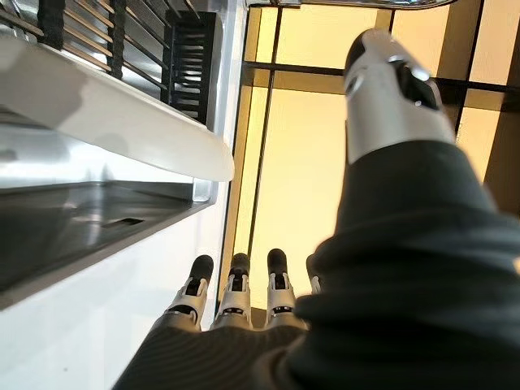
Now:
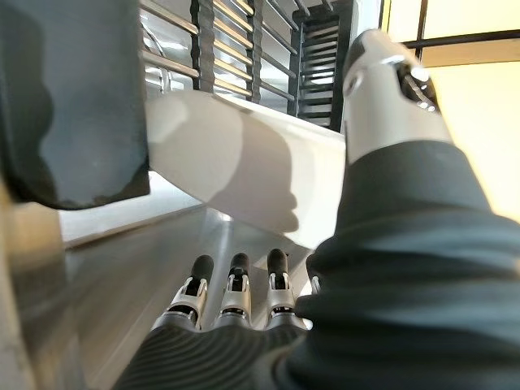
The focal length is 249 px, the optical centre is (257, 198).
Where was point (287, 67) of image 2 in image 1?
[159, 59]
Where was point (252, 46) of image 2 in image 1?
[113, 26]
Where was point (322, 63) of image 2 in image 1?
[193, 63]
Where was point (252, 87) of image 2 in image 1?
[112, 63]
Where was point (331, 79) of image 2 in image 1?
[199, 77]
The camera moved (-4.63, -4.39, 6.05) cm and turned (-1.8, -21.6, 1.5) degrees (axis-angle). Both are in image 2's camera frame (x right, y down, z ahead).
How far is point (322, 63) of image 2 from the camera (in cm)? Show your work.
In image 1: (193, 63)
Lens distortion: small
Without the rotation = (193, 63) rotated by (1.8, 21.6, -1.5) degrees = (285, 57)
Disparity in x = 285 - 322 = -37 px
Pixels from centre = 285 - 257 = 28 px
Depth = (focal length * move right - pixels from centre * move ahead) / disparity = (249 * (-4.63) - 28 * 6.05) / (-37) = (-1152.87 - 169.4) / (-37) = -1322.27 / (-37) = 35.7 cm
